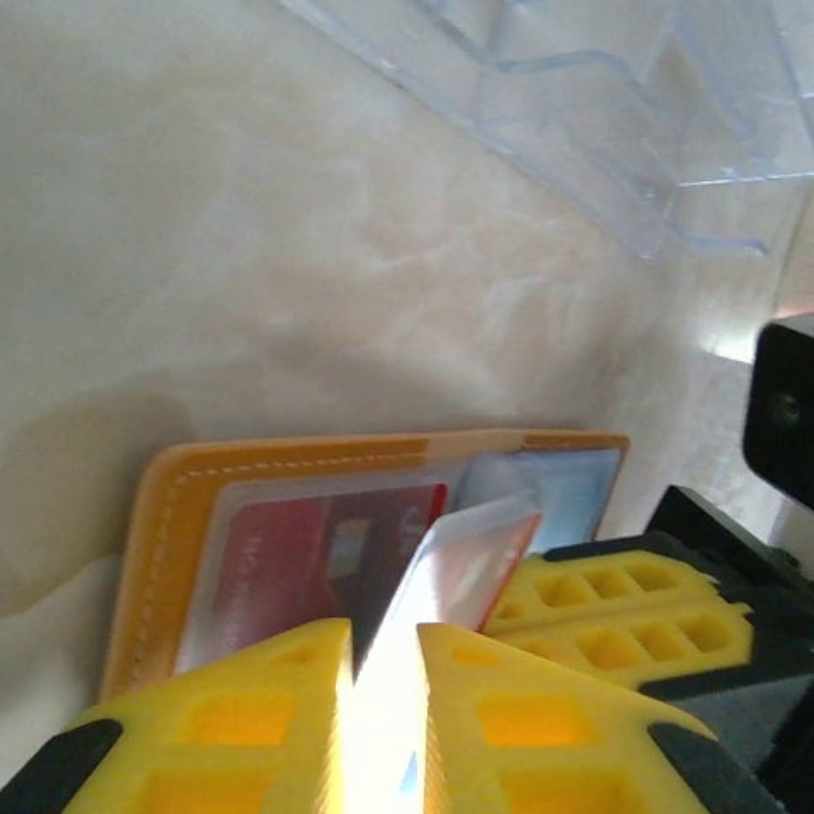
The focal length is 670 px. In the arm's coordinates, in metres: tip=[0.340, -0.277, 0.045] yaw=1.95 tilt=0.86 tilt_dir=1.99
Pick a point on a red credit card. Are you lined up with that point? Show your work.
Red credit card: pixel (306, 558)
Going straight down, the gripper lands at: (285, 592)
Gap right in the image ~ 0.004 m
Gap up in the image ~ 0.005 m
Image right, in the arm's axes = (cos(yaw), sin(yaw)) = (cos(1.95), sin(1.95)) = (-0.370, 0.929)
Image up, in the arm's axes = (-sin(yaw), cos(yaw)) = (-0.929, -0.370)
Move = gap right * image right + gap up * image up = 0.004 * (-0.370, 0.929) + 0.005 * (-0.929, -0.370) = (-0.006, 0.002) m
Goal = tip + move = (0.340, -0.277) + (-0.006, 0.002) = (0.334, -0.275) m
Distance to move = sqrt((-0.006)**2 + 0.002**2) = 0.006 m
Lined up (within 0.02 m)? 0.006 < 0.02, so yes
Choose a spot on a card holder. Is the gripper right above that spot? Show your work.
Card holder: pixel (207, 496)
Going straight down, the gripper lands at: (285, 592)
Gap right in the image ~ -0.011 m
Gap up in the image ~ 0.023 m
Image right, in the arm's axes = (cos(yaw), sin(yaw)) = (cos(1.95), sin(1.95)) = (-0.370, 0.929)
Image up, in the arm's axes = (-sin(yaw), cos(yaw)) = (-0.929, -0.370)
Move = gap right * image right + gap up * image up = -0.011 * (-0.370, 0.929) + 0.023 * (-0.929, -0.370) = (-0.017, -0.019) m
Goal = tip + move = (0.340, -0.277) + (-0.017, -0.019) = (0.323, -0.296) m
Distance to move = sqrt((-0.017)**2 + (-0.019)**2) = 0.025 m
Lined up (within 0.02 m)? 0.025 >= 0.02, so no
